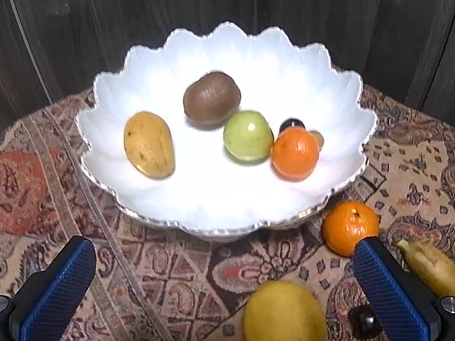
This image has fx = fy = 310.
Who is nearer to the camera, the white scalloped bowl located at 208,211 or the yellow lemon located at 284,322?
yellow lemon
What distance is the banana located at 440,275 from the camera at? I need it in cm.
19.8
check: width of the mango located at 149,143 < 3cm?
no
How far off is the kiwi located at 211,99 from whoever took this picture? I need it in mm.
318
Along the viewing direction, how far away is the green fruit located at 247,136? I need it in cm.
28.6
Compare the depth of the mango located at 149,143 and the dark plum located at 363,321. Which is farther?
mango
